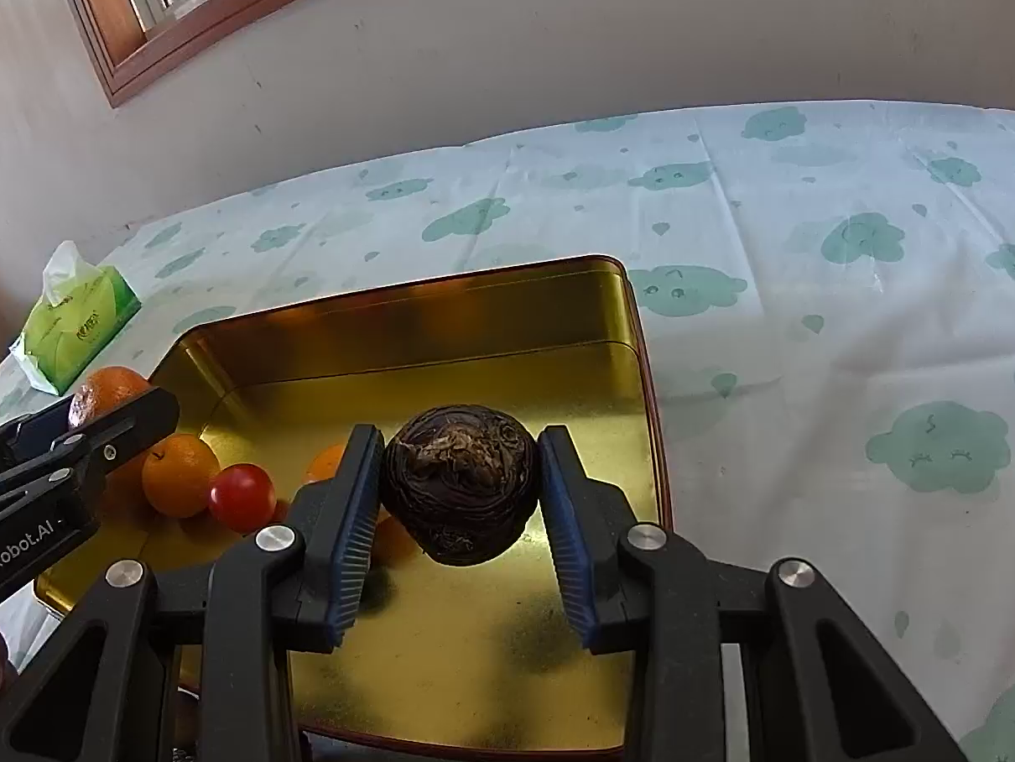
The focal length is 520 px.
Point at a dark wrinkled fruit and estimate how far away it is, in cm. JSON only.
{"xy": [460, 482], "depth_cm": 10.5}
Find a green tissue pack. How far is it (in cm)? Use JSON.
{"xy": [82, 308], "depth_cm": 39.7}
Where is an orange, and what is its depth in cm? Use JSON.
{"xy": [179, 463], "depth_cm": 20.8}
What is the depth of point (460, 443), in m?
0.108
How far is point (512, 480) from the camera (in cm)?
10.7
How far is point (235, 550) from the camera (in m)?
0.072
